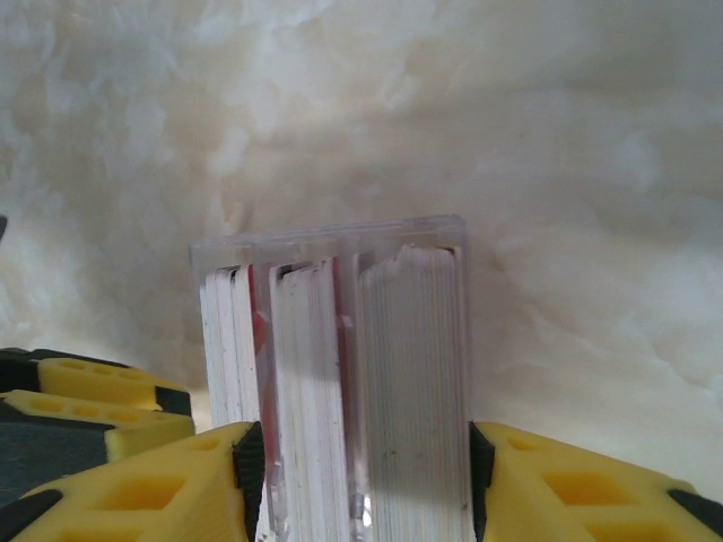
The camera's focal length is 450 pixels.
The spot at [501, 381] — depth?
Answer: 0.157 metres
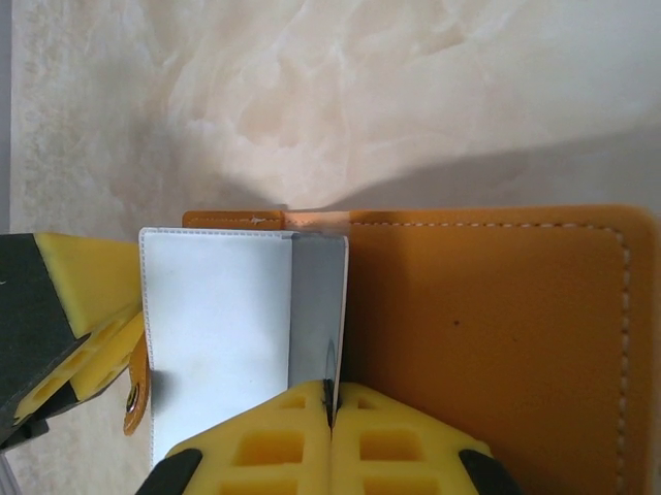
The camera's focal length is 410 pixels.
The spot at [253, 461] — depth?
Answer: 0.069 metres
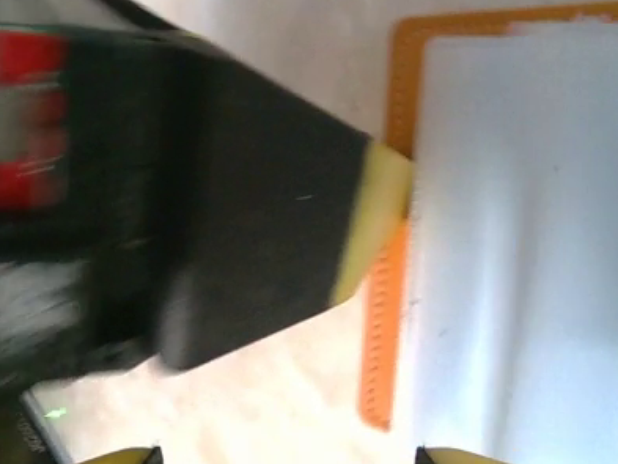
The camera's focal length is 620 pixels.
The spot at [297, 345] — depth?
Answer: 0.188 metres
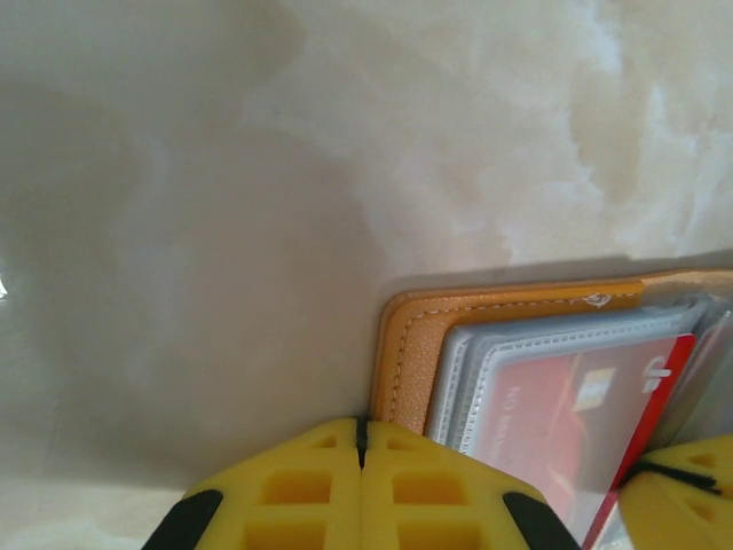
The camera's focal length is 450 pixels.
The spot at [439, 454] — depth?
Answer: 0.075 metres
